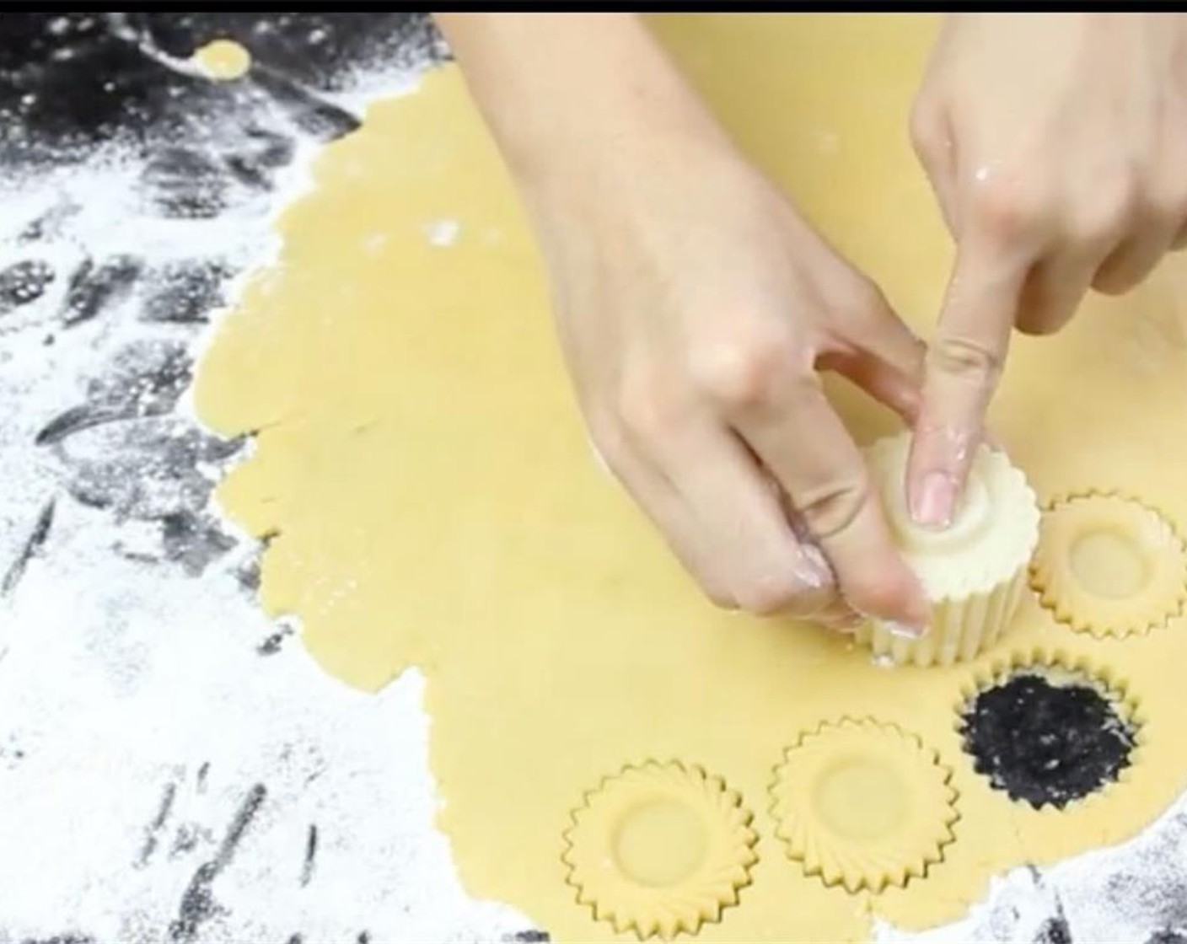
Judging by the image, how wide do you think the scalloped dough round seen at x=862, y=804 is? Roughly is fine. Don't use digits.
five centimetres

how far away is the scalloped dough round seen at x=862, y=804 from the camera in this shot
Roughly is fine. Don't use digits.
seventy-four centimetres

